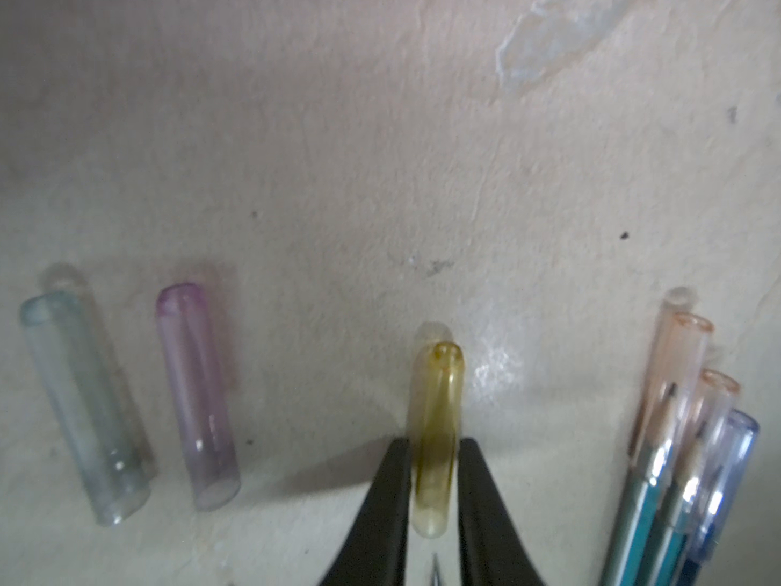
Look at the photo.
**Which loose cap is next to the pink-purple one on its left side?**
The pale teal cap is to the left of the pink-purple one.

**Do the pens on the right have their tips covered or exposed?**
Their tips are covered by see-through caps.

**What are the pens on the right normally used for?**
They are normally used for writing or drawing.

**Give me the direct distance from the loose teal cap at 84,409 to the yellow cap at 435,387. Round it.**
About 8 cm, straight-line.

**Looking at this picture, how long is the pink cap at 197,394? Round it.**
About 5 cm, I think.

